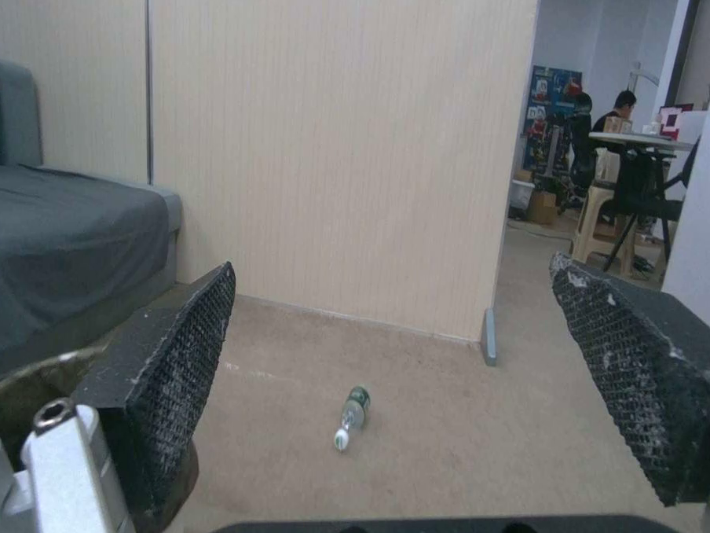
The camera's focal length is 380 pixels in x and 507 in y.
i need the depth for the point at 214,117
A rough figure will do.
125 centimetres.

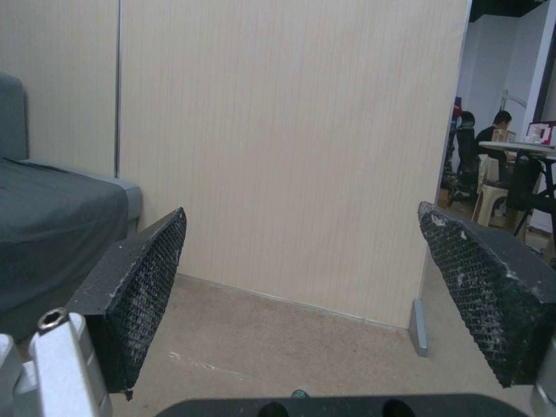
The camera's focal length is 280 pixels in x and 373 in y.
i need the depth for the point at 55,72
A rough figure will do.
105 centimetres.

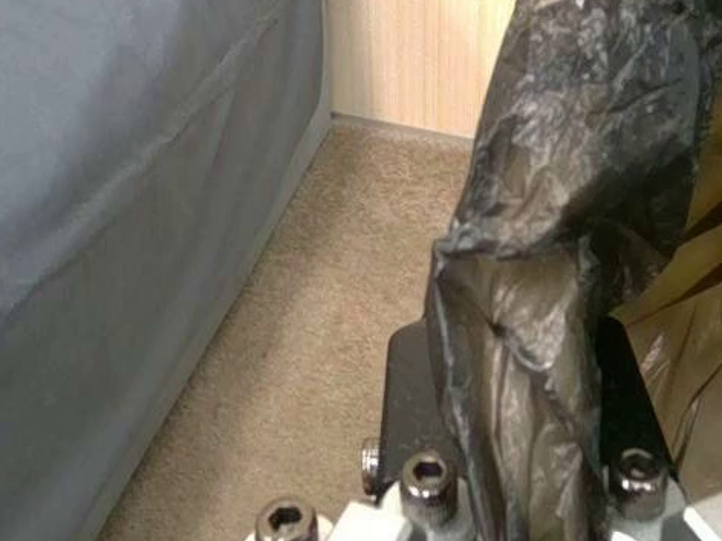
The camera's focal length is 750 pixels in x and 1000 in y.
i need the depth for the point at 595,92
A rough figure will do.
11 centimetres.

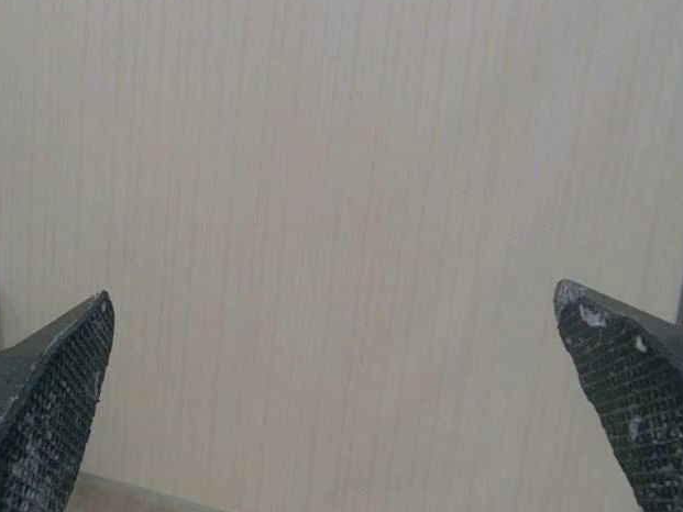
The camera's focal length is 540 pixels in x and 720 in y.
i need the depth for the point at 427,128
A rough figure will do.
79 centimetres.

